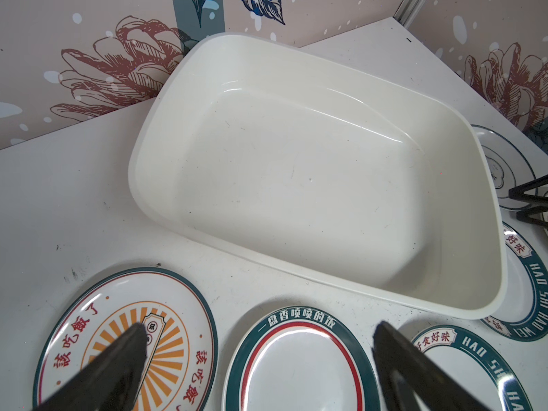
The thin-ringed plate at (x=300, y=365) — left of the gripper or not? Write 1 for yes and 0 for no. 0
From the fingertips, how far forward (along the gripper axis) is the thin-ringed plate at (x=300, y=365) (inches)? 4.1
